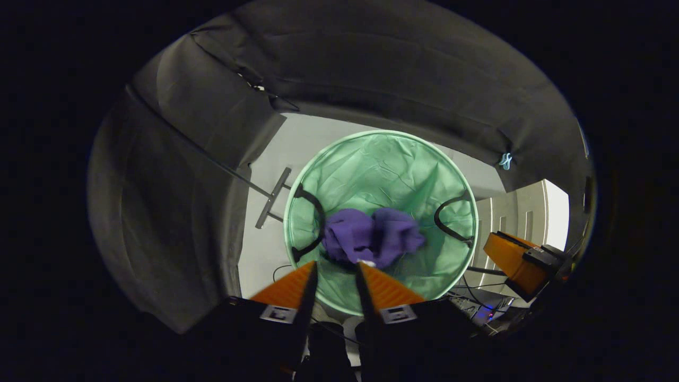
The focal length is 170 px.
(1) The spot at pixel <469, 120> — depth?
Solution: 562 millimeters
(2) The spot at pixel <258, 79> — depth?
Solution: 571 millimeters
(3) The spot at pixel <304, 155> — depth?
Solution: 842 millimeters
(4) The spot at pixel <220, 241> — depth?
Solution: 654 millimeters
